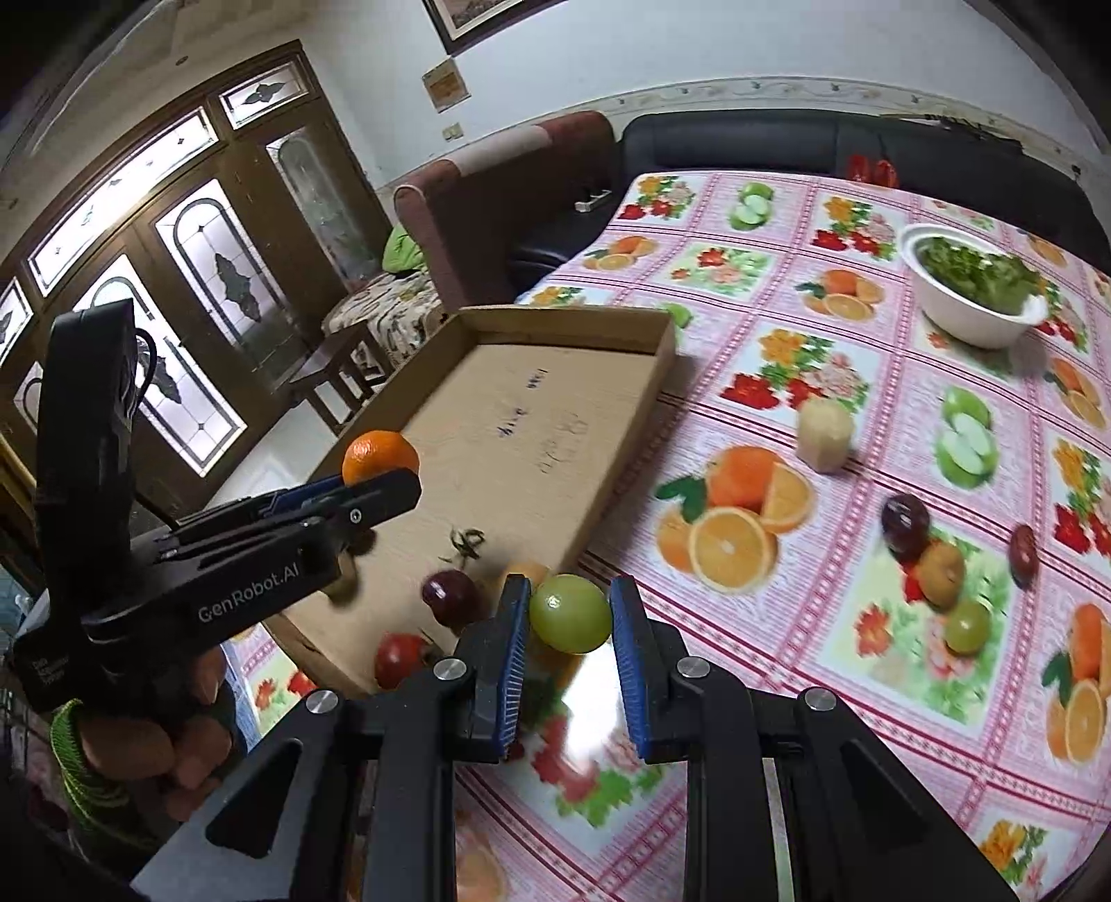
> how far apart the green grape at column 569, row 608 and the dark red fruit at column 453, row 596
10 cm
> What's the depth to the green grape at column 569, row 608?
11 cm
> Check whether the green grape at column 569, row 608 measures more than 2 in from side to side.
no
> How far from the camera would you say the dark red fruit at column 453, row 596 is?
19 cm
